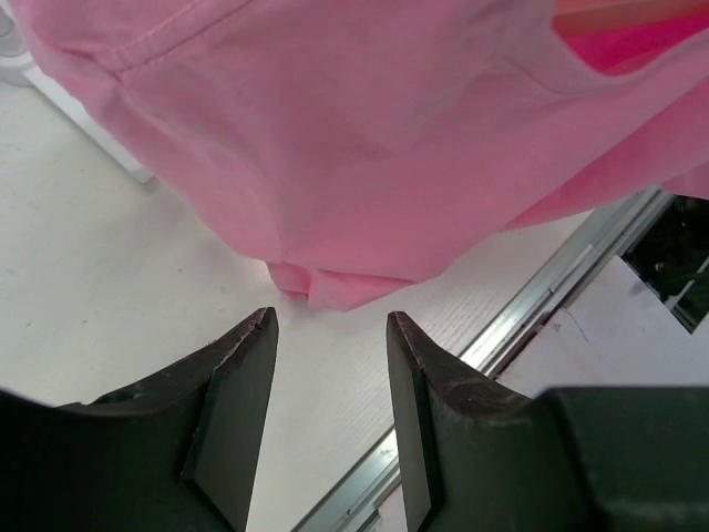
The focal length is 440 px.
distance between the cloth at pixel 367,145 and point 287,146:
3.6 centimeters
distance between point 43,173 and point 524,72:
43.6 centimeters
distance between point 144,170 and point 133,356:
17.4 centimeters
